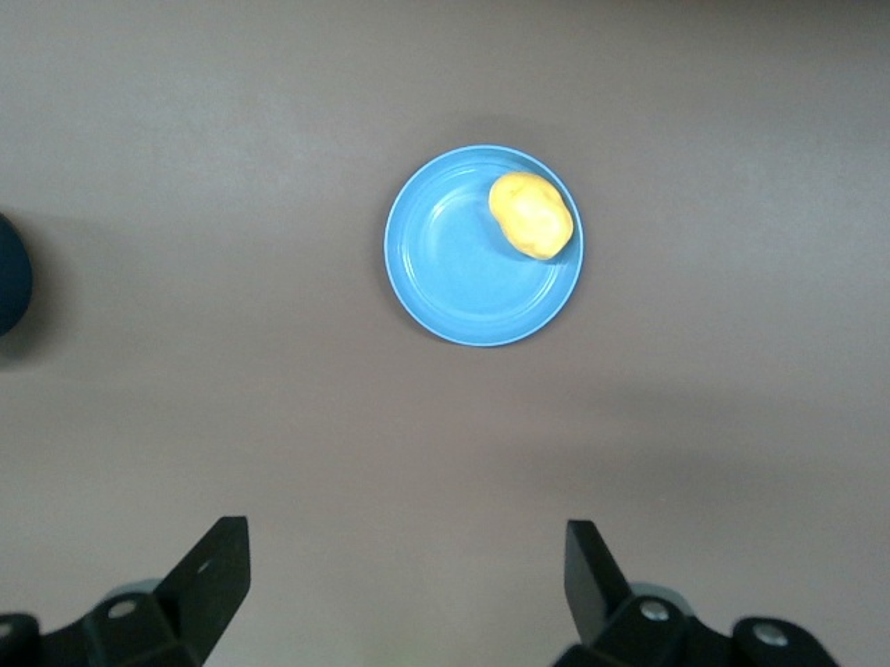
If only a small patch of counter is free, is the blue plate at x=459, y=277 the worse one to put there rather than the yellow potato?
yes
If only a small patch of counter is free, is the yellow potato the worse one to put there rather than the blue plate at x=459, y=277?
no
